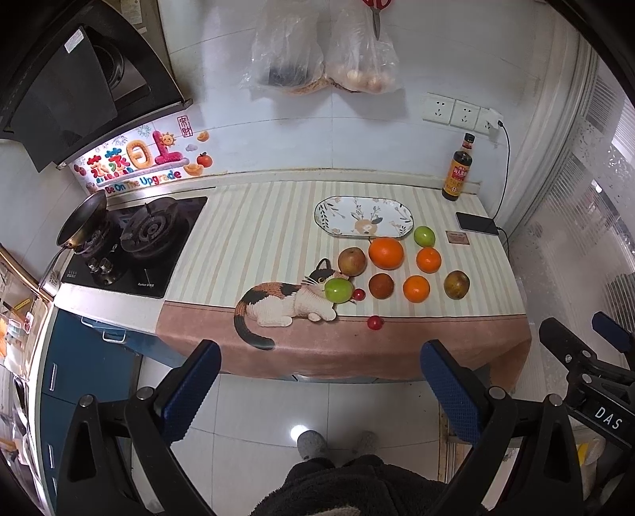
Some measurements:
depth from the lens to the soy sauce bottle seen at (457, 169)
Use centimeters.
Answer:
The soy sauce bottle seen at (457, 169) sits about 62.7 centimeters away.
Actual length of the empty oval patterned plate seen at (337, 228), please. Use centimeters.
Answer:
I'd say 28.6 centimeters.
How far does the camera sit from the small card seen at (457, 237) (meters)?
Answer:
Its depth is about 0.638 meters.
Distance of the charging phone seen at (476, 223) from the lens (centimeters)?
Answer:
Roughly 66.1 centimeters from the viewpoint.
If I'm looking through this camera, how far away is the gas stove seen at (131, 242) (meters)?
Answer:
Its depth is about 0.630 meters.
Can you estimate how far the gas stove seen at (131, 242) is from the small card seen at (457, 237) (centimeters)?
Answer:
About 104.0 centimeters.
